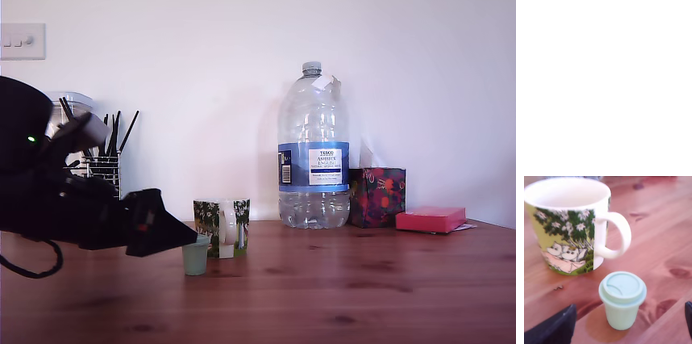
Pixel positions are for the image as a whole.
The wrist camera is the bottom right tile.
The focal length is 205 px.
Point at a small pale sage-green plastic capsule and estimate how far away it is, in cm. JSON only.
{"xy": [622, 306], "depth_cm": 14.3}
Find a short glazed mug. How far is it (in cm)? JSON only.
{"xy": [571, 226], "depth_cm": 17.9}
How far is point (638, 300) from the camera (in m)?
0.148
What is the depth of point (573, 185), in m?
0.230
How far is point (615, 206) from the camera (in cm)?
36.8
